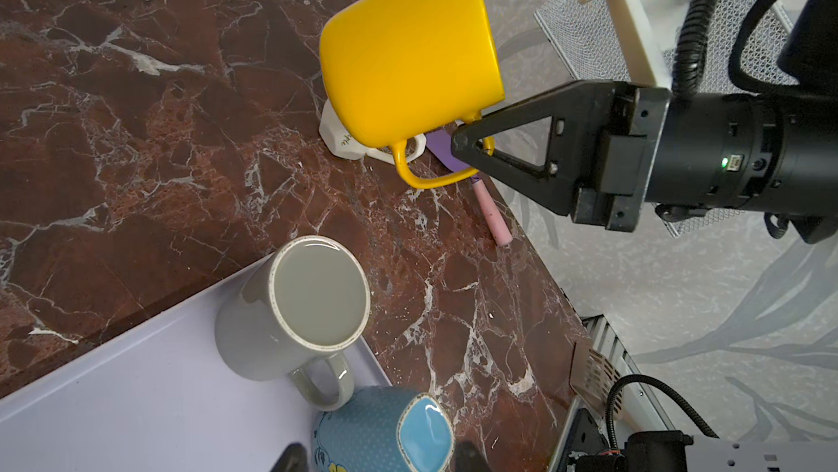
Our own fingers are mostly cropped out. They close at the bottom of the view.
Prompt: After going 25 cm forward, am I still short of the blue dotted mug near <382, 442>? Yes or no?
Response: no

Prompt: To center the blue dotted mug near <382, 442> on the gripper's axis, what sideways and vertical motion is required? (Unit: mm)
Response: right: 2 mm, down: 145 mm

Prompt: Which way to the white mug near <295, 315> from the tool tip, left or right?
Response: left

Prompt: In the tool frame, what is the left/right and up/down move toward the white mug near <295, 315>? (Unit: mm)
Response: left: 51 mm, down: 54 mm

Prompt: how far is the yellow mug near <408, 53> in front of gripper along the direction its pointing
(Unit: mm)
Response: roughly 159 mm

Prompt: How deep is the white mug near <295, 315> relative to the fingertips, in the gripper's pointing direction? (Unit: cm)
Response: roughly 13.3 cm

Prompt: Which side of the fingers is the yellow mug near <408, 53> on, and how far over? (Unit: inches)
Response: right: 0.7 in

